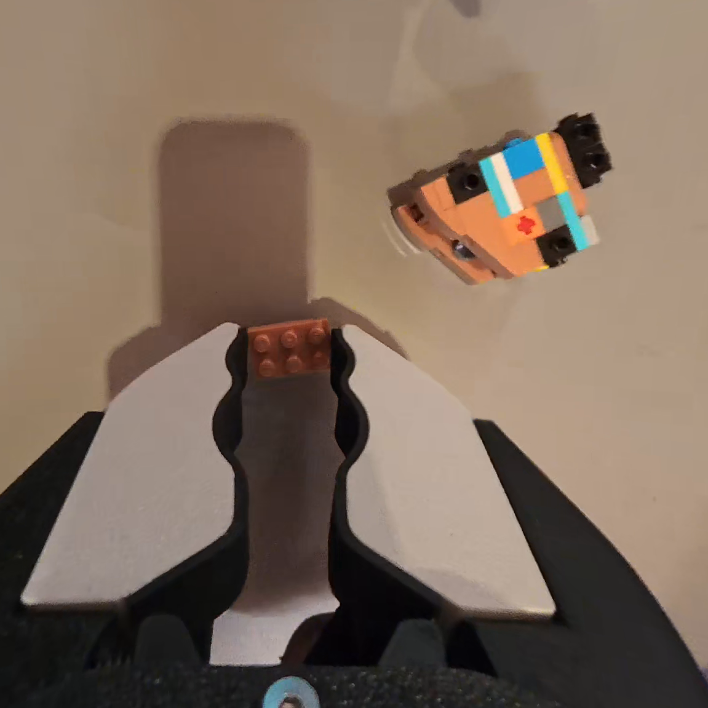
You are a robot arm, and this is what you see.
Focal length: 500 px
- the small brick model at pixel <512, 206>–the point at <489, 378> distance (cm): 6
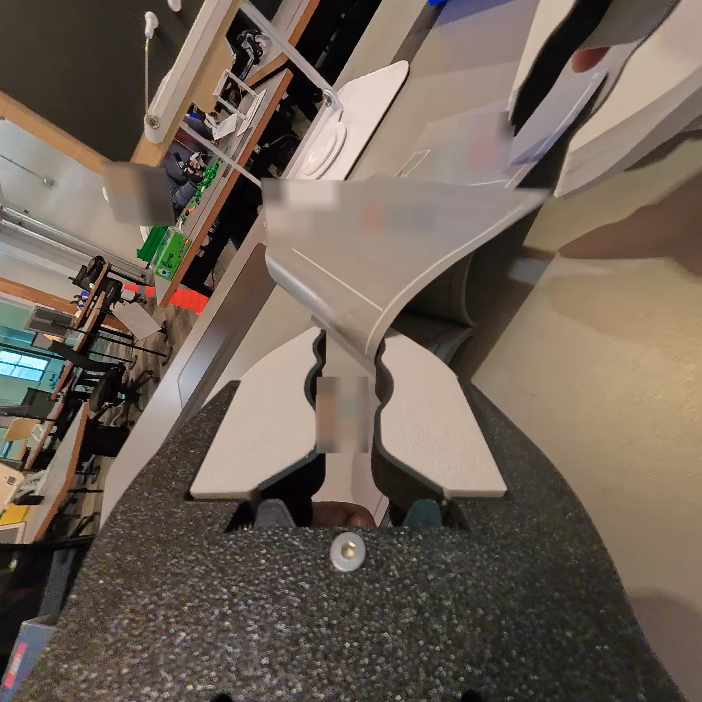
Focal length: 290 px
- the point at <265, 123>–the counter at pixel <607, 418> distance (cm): 166
